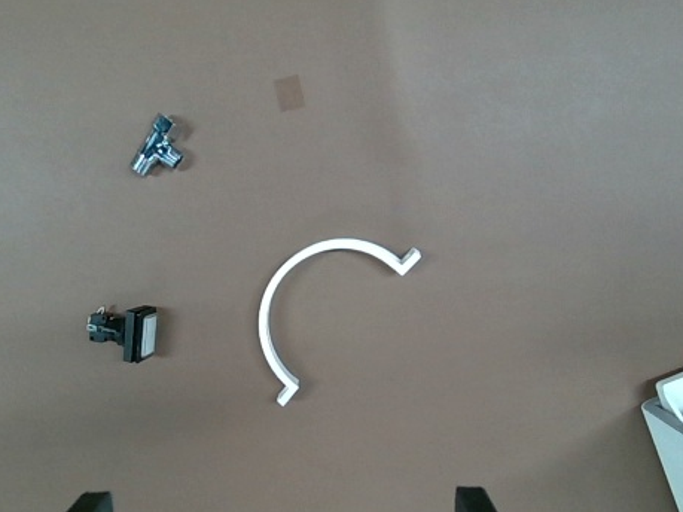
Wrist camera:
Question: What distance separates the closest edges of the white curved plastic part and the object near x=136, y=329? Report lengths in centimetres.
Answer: About 9.9 centimetres.

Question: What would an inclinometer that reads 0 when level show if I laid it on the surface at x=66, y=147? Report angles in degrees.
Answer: About 0°.

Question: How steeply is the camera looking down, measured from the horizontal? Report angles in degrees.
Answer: About 84°.

